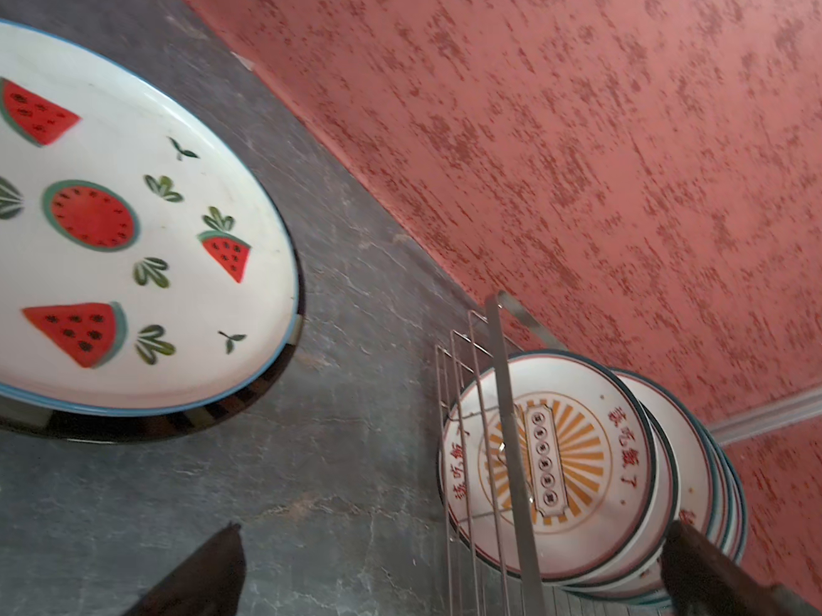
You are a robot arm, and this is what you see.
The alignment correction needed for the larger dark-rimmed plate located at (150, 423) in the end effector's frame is 6 inches to the left and 2 inches down.
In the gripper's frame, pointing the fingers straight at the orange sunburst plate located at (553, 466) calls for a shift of 3 inches to the right and 7 inches down.
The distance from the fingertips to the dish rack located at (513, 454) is 9 inches.
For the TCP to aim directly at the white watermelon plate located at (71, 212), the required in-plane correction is 7 inches to the left and 1 inch up.
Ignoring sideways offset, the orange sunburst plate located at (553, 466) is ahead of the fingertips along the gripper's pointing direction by 8 inches.
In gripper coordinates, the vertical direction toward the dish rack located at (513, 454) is down.
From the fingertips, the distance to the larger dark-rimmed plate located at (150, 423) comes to 7 inches.
